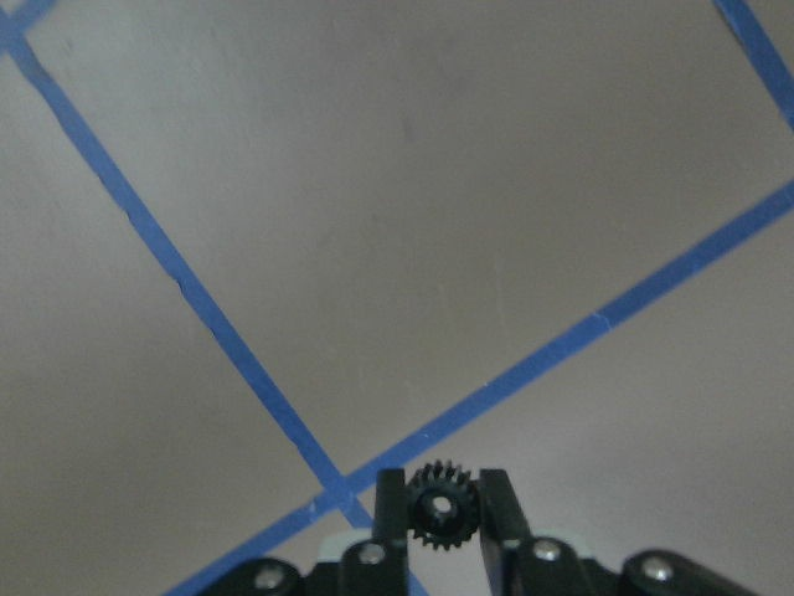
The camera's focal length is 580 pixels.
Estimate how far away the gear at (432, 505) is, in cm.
14.1
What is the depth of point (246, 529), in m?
0.267
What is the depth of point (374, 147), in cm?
23.6
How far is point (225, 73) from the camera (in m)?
0.236
